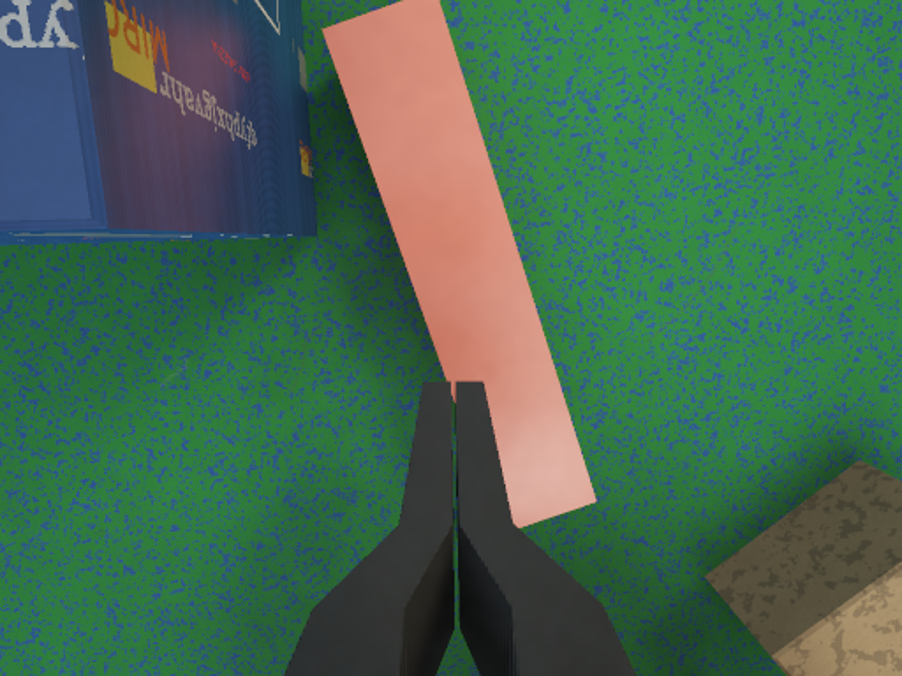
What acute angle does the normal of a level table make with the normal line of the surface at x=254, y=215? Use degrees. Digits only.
90
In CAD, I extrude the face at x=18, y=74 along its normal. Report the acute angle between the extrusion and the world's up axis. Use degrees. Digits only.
0
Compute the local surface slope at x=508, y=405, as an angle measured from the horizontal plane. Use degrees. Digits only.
0
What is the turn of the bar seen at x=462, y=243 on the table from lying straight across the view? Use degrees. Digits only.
71
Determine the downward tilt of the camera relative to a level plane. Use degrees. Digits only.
79
